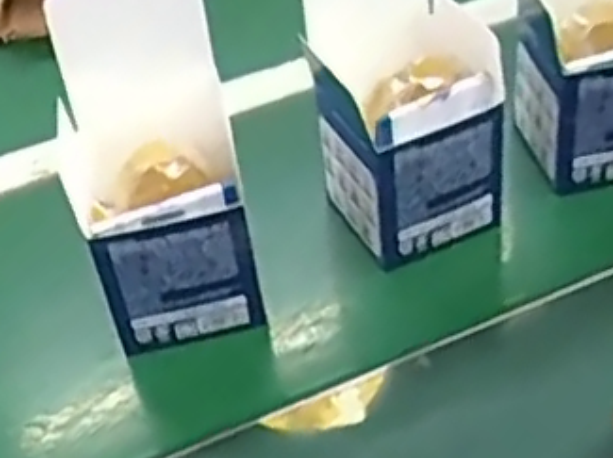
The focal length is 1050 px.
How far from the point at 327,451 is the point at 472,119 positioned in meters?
0.187

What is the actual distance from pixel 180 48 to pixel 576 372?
26.1 centimetres

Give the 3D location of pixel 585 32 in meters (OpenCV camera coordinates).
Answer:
(0.163, -0.114, 0.604)

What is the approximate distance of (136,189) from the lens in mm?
551

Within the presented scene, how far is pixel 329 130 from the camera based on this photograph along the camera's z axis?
0.595 m

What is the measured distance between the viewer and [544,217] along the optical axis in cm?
67.4

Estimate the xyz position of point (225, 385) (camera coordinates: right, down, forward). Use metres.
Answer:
(-0.045, 0.087, 0.587)

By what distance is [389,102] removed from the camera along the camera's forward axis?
1.881ft

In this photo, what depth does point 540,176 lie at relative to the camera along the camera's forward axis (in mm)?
657

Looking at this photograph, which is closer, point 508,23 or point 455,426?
point 455,426

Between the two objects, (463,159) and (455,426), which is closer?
(455,426)

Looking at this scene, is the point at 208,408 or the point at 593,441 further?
the point at 208,408

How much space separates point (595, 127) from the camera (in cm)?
60.1

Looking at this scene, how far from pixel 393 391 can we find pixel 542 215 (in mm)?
202

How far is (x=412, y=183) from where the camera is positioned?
1.849 feet

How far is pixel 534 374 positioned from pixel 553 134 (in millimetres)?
153

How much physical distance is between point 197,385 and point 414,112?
0.633 feet

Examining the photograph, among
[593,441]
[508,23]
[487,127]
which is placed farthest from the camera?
[508,23]

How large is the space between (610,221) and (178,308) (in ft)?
0.913

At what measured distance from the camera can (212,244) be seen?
0.535 metres

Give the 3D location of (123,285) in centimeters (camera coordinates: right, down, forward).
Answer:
(-9.4, 2.9, 54.3)

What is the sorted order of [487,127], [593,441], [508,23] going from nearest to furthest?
1. [593,441]
2. [487,127]
3. [508,23]

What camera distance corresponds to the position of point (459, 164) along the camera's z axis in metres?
0.570
